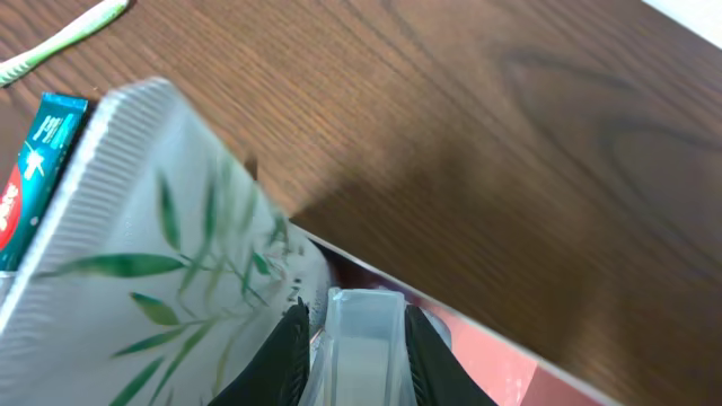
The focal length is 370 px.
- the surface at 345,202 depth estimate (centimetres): 25.2
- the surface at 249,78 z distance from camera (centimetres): 26.7
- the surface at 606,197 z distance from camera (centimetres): 25.2
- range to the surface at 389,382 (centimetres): 8.0
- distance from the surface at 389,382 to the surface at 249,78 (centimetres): 24.3
